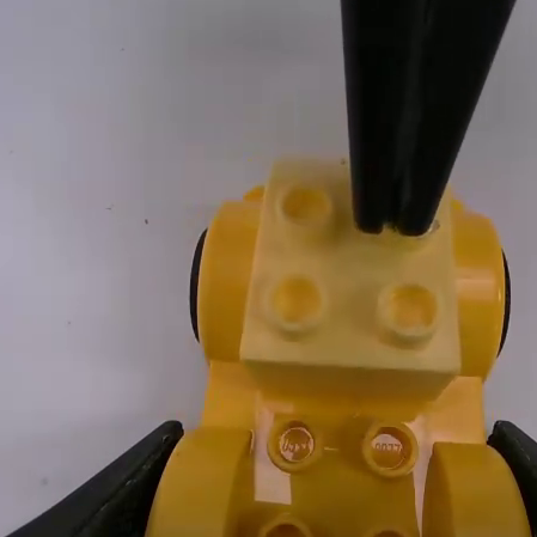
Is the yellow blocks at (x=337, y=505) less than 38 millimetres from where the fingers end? Yes.
